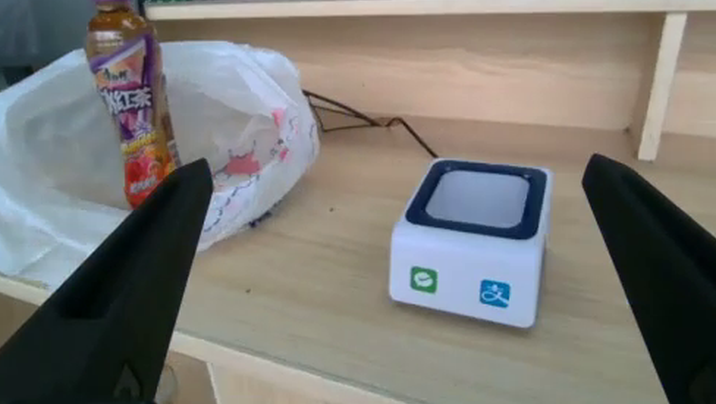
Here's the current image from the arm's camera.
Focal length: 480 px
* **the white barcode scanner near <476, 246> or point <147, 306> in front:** point <147, 306>
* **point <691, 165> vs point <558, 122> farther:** point <558, 122>
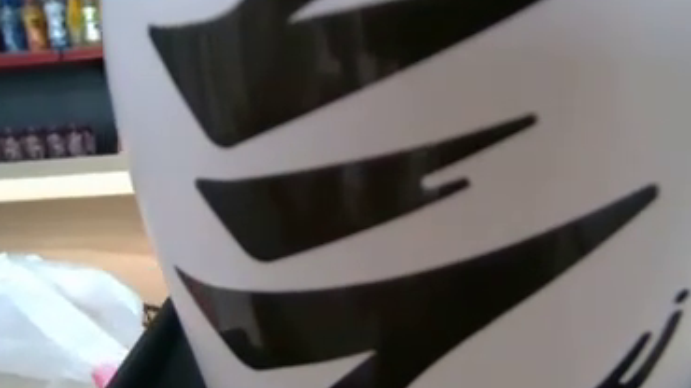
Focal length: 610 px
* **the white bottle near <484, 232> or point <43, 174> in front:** white bottle near <484, 232>
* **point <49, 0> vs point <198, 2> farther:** point <49, 0>
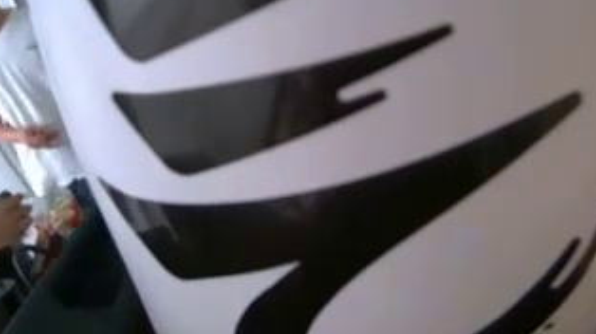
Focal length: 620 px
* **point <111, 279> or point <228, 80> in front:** point <228, 80>
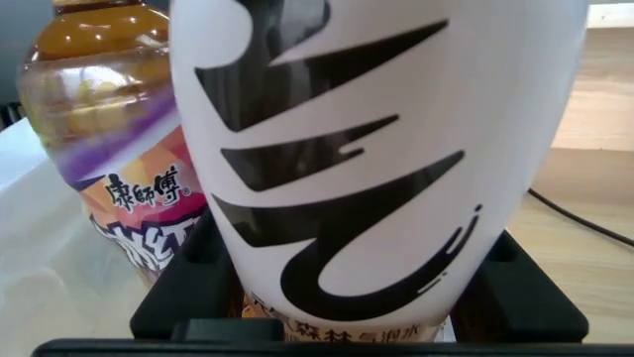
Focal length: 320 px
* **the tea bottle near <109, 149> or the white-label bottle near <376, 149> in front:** white-label bottle
